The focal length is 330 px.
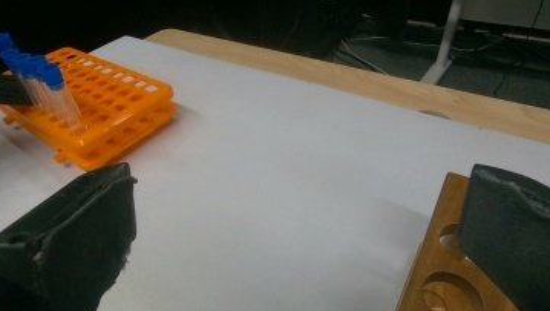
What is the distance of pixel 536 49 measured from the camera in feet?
5.56

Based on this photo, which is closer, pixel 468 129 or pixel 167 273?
pixel 167 273

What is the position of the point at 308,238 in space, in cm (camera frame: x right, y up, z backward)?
(2.6, -6.5, -26.4)

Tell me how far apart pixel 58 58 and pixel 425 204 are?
1.601 feet

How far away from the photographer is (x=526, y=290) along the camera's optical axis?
0.228 feet

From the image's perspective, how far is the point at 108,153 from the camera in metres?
0.33

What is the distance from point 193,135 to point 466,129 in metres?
0.29

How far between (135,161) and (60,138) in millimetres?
73

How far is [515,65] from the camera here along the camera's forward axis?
1607 mm

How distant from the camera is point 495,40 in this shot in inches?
69.43

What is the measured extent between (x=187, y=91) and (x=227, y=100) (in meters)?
0.07

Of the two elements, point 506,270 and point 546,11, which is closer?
point 506,270

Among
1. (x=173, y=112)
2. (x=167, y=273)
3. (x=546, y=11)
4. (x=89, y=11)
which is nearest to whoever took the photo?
(x=167, y=273)

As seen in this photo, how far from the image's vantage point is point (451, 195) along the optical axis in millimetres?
180

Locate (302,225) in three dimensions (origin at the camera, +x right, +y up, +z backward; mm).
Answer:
(22, -58, -273)

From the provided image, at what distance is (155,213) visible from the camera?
0.29 m

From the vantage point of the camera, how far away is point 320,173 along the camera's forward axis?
31.5 cm

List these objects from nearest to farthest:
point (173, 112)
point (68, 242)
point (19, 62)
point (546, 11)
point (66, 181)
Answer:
point (68, 242) → point (19, 62) → point (66, 181) → point (173, 112) → point (546, 11)

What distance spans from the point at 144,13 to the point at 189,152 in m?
1.23

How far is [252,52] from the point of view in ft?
1.84

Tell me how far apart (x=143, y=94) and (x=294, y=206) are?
207 millimetres

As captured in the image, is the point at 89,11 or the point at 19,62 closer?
the point at 19,62

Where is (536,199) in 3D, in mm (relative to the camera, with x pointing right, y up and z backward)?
(52, -9, -69)
